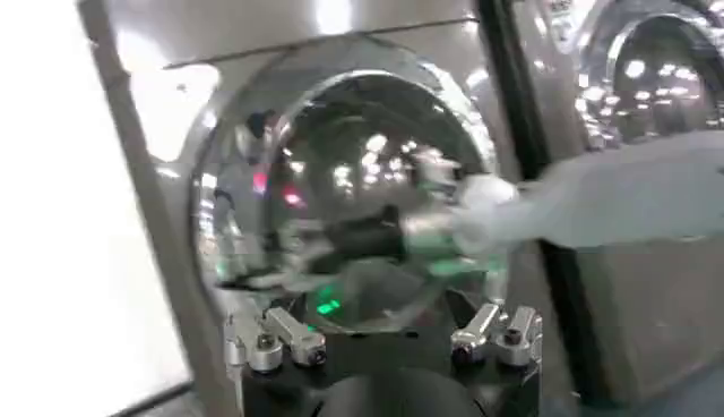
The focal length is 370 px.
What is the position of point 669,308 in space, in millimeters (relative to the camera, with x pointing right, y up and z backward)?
(740, -230, -895)

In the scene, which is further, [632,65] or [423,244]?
[632,65]

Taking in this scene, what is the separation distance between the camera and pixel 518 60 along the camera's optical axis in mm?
781

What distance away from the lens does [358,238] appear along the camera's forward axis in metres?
0.391

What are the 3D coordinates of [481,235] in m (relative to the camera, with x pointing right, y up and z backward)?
(0.127, -0.023, -0.400)

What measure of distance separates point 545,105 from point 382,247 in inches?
23.81

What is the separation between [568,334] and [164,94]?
0.966 metres

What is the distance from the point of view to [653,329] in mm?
883

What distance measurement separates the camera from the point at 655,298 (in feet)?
2.920

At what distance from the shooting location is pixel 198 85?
56.9 centimetres

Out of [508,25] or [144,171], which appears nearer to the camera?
[144,171]

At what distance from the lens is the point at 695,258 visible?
920 mm

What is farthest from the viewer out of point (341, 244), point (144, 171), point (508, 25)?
point (508, 25)

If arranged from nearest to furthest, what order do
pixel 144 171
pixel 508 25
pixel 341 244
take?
pixel 341 244 < pixel 144 171 < pixel 508 25

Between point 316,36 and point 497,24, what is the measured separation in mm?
409

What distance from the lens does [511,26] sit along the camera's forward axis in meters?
0.774

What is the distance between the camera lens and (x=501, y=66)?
796 mm

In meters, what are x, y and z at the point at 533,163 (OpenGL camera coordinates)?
(0.372, 0.108, -0.814)

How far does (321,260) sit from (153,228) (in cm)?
33.9

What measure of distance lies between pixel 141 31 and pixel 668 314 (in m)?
1.231

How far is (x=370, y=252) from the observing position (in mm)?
395

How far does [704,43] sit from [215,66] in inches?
45.37

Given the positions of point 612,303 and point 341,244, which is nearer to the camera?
point 341,244
